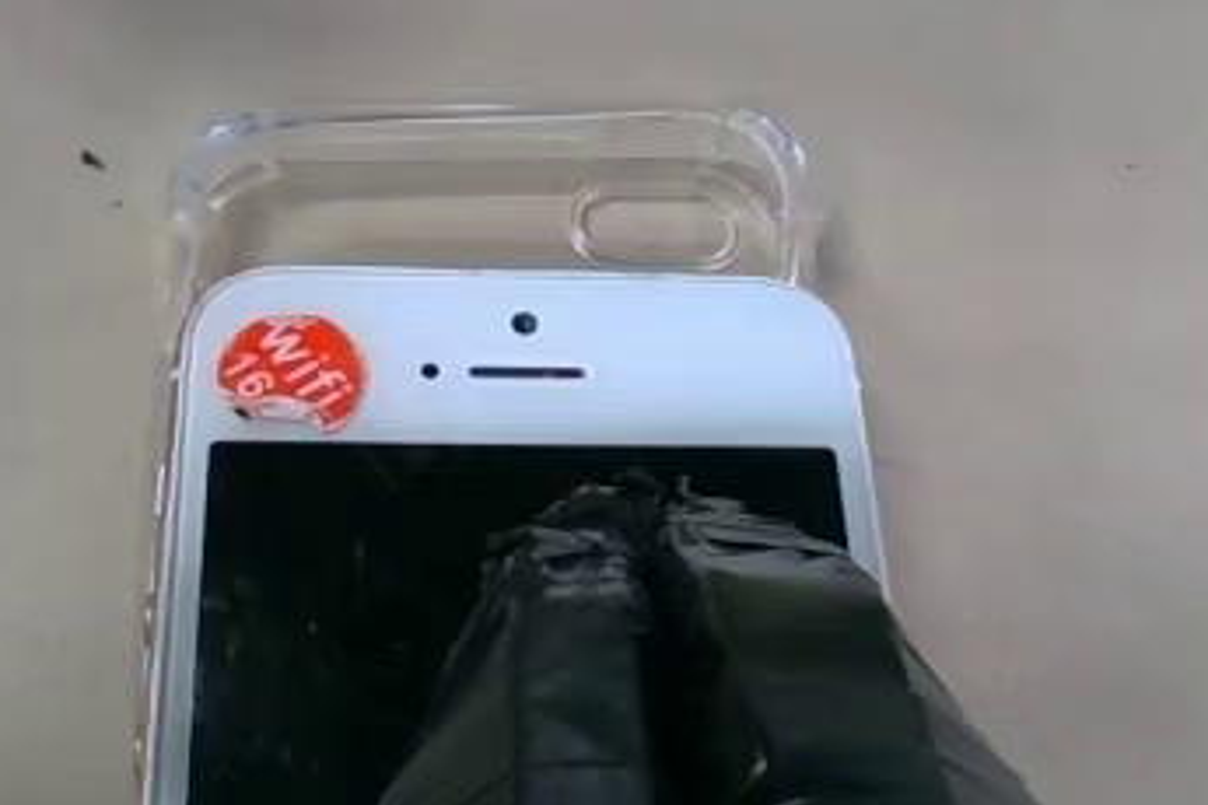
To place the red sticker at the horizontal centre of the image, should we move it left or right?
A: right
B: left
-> A
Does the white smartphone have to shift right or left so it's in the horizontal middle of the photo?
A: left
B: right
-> B
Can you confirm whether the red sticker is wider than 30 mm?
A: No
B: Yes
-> A
